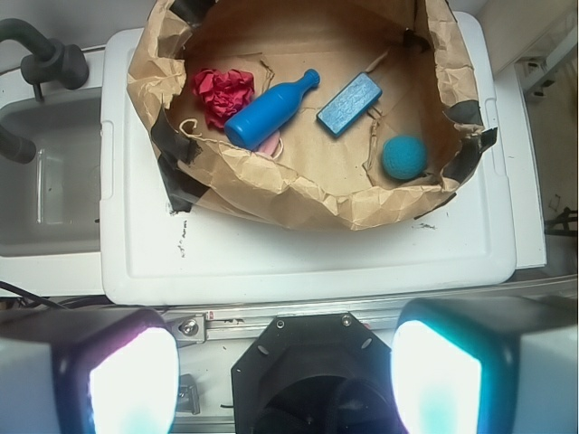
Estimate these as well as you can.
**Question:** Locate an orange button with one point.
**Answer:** There isn't an orange button in this view.

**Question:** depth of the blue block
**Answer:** I'd say 28 centimeters.

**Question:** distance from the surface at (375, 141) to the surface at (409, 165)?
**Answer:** It comes to 4 centimeters.

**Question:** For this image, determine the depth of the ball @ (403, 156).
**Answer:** 27 centimeters from the camera.

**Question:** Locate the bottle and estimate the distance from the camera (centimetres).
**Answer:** (270, 110), 27 centimeters

